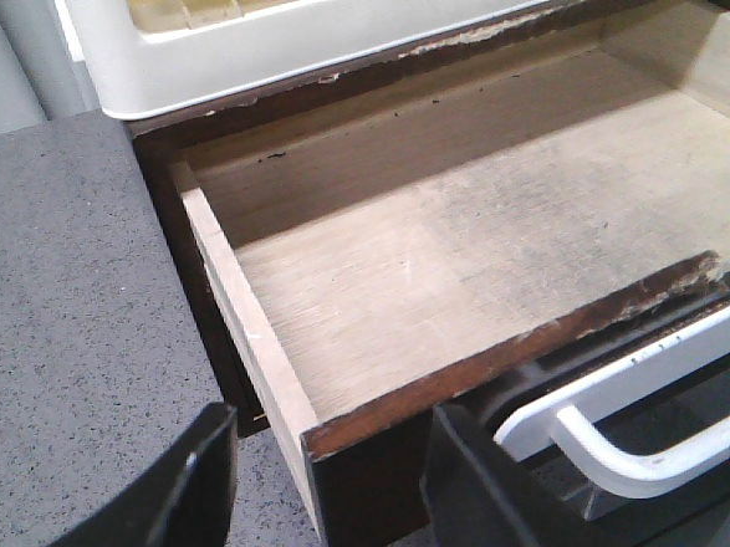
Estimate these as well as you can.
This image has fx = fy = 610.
**For alignment with the white handle seen at (x=628, y=475), how should the TCP move across and up or down in its own frame in centimetres? Just the number. Use signs: + is left and up.**
-8.4, -4.2

**how far do the fingers have to go forward to get to the white handle seen at (x=628, y=475)
Use centimetres. Just the number.**
4.4

